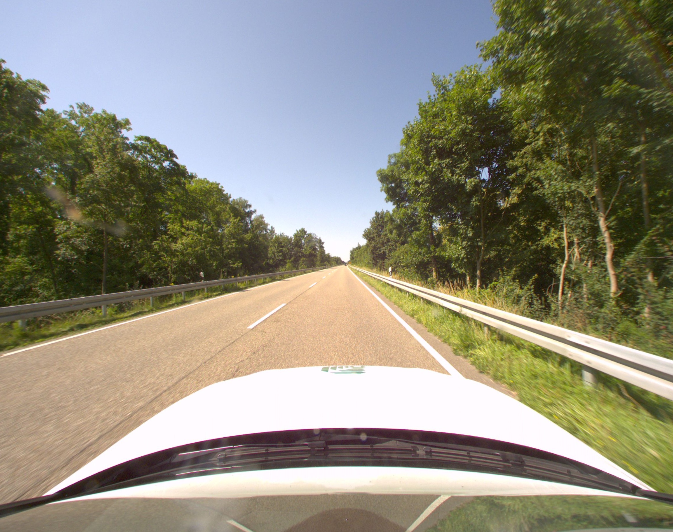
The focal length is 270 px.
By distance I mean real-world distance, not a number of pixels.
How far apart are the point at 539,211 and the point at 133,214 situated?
20.1 metres

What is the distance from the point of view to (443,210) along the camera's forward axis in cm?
1447

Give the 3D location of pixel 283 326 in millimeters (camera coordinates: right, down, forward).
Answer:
(-1346, 1498, 6885)

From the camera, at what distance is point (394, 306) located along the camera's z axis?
9755 mm

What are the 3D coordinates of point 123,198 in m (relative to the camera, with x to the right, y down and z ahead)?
(-12.63, -3.91, 16.20)

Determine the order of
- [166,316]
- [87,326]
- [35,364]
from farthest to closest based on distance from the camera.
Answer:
[166,316] > [87,326] > [35,364]

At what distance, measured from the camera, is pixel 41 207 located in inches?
640

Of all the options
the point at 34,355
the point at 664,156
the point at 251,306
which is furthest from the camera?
the point at 251,306

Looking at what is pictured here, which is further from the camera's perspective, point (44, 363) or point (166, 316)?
point (166, 316)

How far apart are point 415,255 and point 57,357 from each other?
72.6 feet

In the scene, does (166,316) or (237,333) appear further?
(166,316)

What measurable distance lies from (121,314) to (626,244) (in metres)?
16.0

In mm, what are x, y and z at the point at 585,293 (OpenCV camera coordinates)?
(6134, 663, 6614)

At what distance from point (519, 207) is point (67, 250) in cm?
2285

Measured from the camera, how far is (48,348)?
541 centimetres

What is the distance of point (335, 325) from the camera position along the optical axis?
270 inches

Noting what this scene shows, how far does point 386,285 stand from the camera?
15344 millimetres

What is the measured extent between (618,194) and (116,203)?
76.8ft

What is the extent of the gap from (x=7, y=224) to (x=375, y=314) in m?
17.1

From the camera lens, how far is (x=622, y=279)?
721 cm

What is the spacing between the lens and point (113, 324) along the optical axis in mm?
7573

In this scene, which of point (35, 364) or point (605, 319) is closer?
point (35, 364)

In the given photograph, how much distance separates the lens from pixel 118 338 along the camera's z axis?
6.03 m
